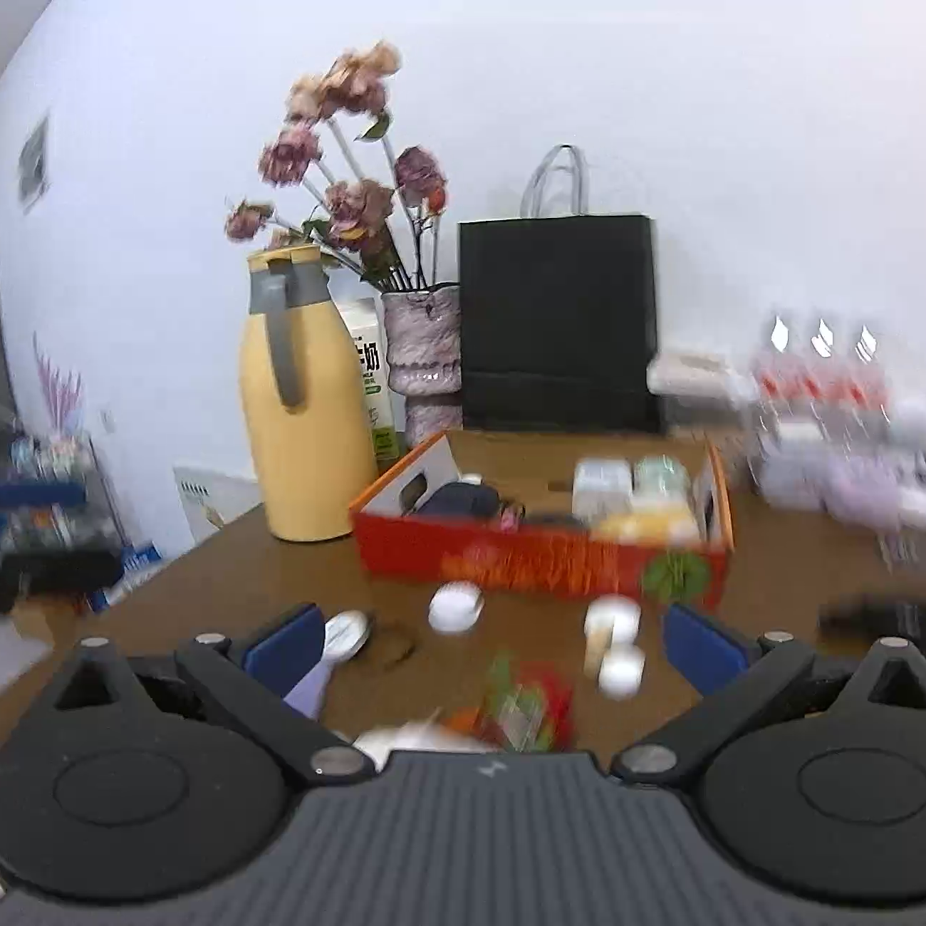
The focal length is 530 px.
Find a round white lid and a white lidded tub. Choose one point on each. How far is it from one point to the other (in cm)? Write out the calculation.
Round white lid: at (454, 606), depth ≈ 41.6 cm
White lidded tub: at (600, 481), depth ≈ 55.2 cm
Offset in the image plane ≈ 17.3 cm
Depth offset = 55.2 - 41.6 = 13.6 cm
Straight-line distance = sqrt(offset in the image plane^2 + depth offset^2) = sqrt(17.3^2 + 13.6^2) = 22.0 cm
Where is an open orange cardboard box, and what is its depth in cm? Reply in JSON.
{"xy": [540, 556], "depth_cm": 41.3}
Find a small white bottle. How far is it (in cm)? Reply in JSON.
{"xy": [612, 627], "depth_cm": 36.9}
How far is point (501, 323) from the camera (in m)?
0.655
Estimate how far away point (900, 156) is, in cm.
43.8
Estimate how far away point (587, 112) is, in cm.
58.7
